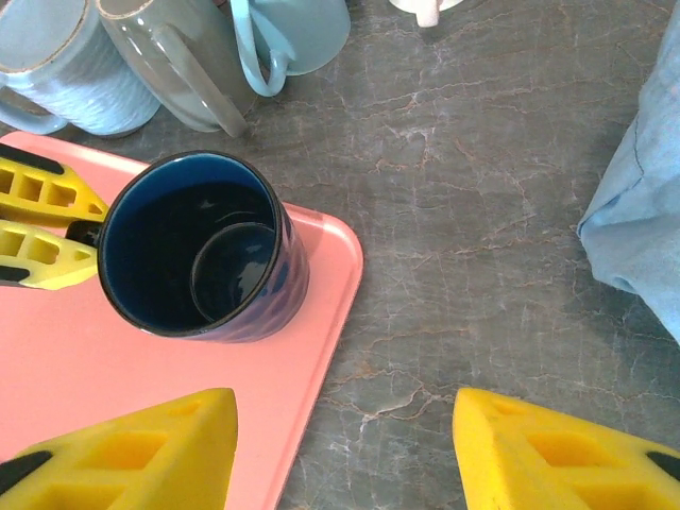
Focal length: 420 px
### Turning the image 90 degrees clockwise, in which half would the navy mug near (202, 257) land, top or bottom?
top

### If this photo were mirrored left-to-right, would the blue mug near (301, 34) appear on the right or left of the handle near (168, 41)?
left

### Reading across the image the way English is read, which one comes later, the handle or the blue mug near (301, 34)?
the blue mug

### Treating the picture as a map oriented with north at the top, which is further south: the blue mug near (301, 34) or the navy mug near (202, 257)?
the navy mug

